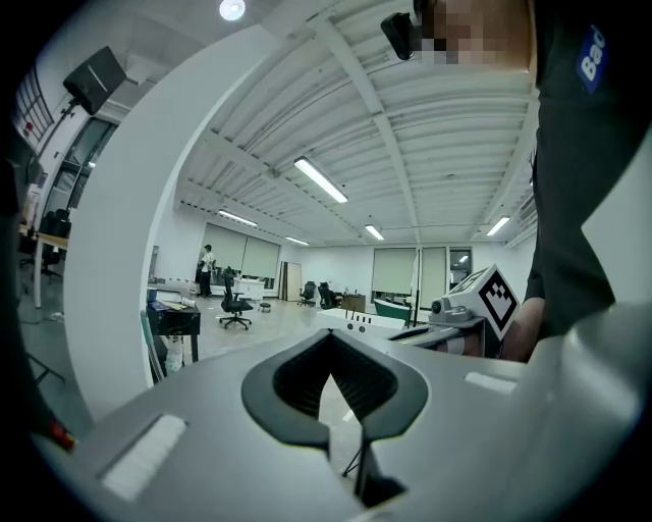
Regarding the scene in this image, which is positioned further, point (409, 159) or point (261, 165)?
point (261, 165)

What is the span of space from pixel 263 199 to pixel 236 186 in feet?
2.37

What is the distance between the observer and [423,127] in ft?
4.20

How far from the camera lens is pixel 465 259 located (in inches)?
156.42

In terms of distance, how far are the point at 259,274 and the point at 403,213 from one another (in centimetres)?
514.4

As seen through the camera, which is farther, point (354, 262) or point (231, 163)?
point (354, 262)

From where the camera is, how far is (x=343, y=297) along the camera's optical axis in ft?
17.58

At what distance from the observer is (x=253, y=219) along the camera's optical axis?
15.213 feet

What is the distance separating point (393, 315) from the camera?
4.25 m

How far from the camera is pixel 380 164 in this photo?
2.04m

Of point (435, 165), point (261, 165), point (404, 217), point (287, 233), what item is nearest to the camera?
point (435, 165)

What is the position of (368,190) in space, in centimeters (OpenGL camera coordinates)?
(76.3, 126.0, -274.8)

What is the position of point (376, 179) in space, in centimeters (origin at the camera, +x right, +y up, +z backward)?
(82.4, 130.7, -241.1)

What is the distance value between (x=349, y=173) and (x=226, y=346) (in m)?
3.32

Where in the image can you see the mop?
(148, 346)

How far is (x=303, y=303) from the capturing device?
20.090ft

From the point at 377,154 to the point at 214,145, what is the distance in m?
2.30

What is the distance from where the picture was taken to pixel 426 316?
4.30 metres
